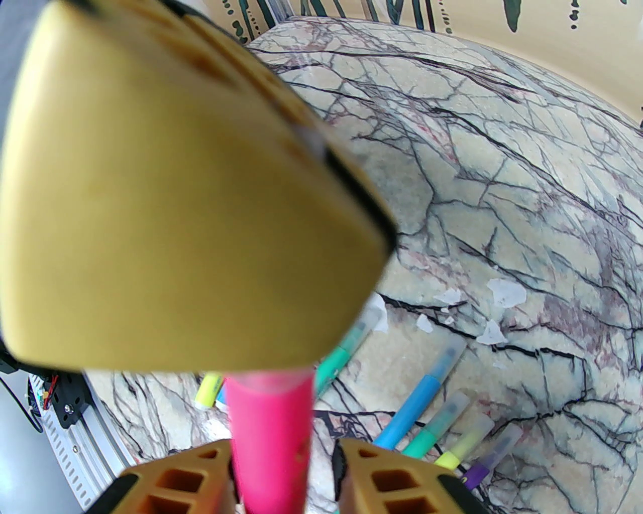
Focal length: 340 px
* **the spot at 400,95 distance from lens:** 36 centimeters
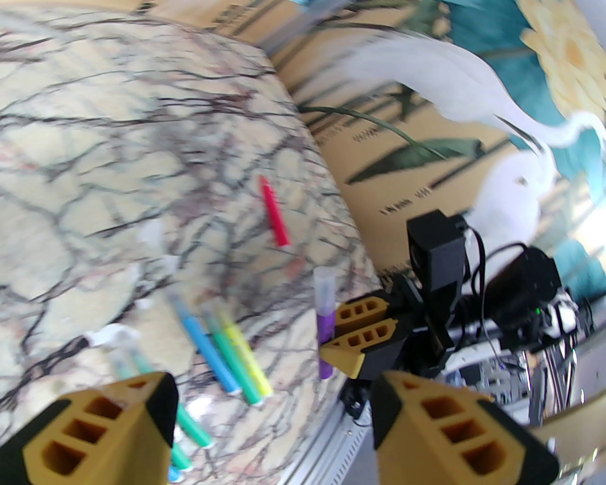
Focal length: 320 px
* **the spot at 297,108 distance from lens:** 78 centimeters
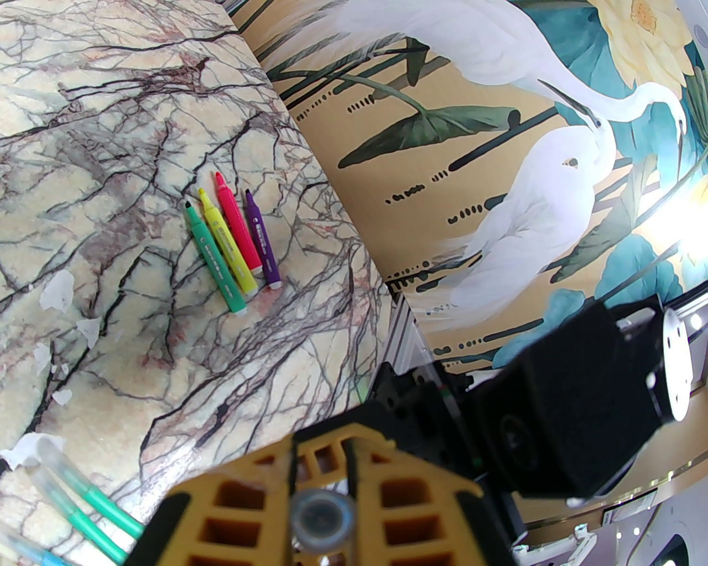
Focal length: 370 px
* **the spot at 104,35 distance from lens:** 30 centimeters
